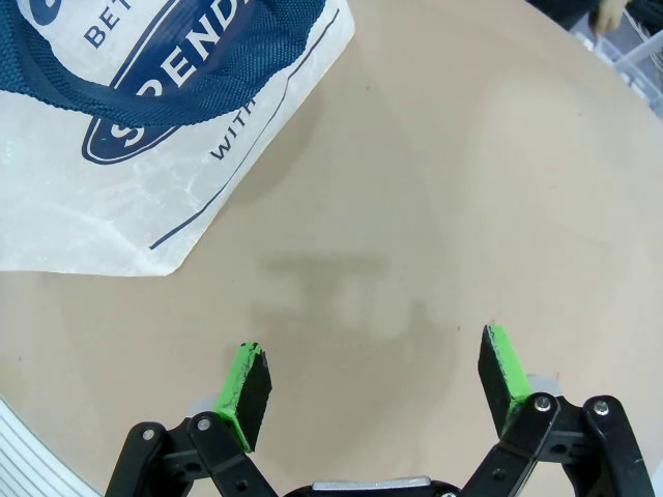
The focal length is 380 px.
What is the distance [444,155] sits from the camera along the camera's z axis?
30.1 cm

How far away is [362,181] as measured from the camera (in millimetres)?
300

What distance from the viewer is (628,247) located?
0.929 feet

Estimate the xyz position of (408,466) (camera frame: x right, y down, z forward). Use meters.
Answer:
(0.065, 0.162, 0.262)

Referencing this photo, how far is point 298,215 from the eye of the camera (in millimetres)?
297

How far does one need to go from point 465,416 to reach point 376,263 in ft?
0.47

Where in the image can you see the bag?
(136, 198)

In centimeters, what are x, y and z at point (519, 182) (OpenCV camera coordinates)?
(16.9, -6.7, 29.6)

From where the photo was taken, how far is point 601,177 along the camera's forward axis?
11.61 inches

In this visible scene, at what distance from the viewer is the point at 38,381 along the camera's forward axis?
11.05 inches

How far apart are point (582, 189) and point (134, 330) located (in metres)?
0.42

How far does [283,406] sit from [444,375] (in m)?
0.13

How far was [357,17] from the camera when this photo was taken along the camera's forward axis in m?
0.33

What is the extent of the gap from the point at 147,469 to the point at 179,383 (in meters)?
0.22

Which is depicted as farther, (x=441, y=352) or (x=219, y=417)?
(x=441, y=352)

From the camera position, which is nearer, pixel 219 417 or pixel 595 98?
pixel 219 417

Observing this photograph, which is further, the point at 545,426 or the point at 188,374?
the point at 188,374

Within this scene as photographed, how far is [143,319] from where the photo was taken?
288 millimetres
